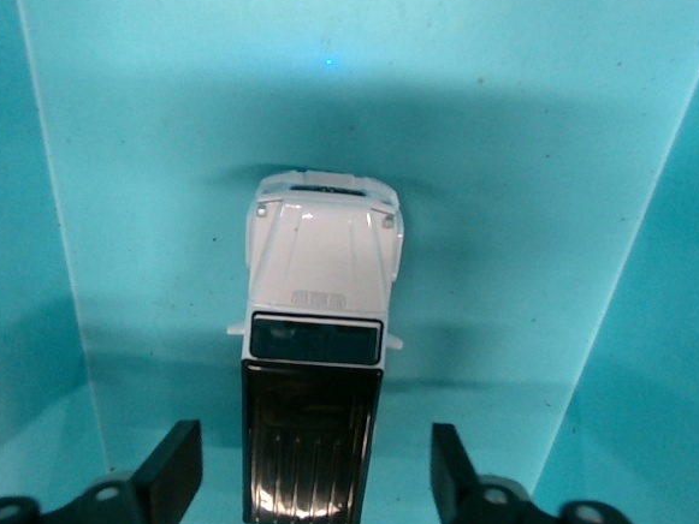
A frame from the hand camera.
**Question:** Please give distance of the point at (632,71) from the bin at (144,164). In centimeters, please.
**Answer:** Approximately 16.7 centimeters

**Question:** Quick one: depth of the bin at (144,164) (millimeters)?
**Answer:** Approximately 163 millimeters

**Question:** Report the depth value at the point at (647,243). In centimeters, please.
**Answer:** Approximately 17.2 centimeters

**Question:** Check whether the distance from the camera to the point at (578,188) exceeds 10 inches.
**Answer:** No

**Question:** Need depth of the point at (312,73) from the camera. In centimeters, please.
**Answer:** Approximately 15.2 centimeters

